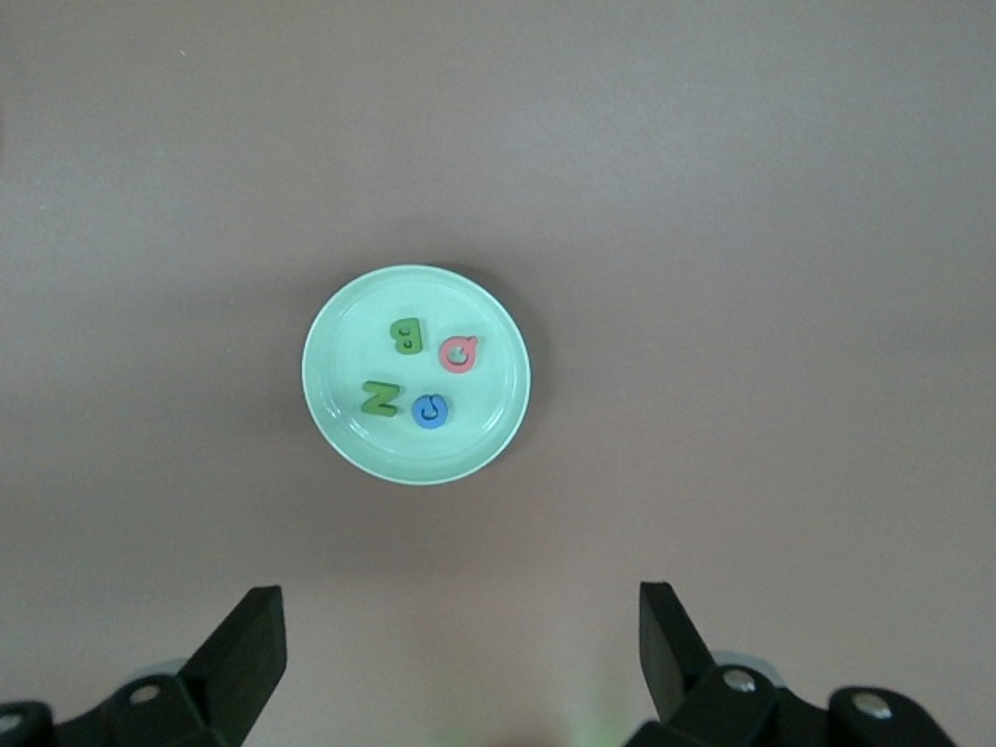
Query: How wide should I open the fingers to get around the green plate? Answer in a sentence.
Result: In reality, the green plate is 19.7cm wide.
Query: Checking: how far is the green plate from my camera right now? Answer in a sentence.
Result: In this image, the depth of the green plate is roughly 54.0cm.
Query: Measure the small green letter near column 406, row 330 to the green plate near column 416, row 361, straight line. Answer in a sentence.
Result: The distance of the small green letter near column 406, row 330 from the green plate near column 416, row 361 is about 2.9cm.
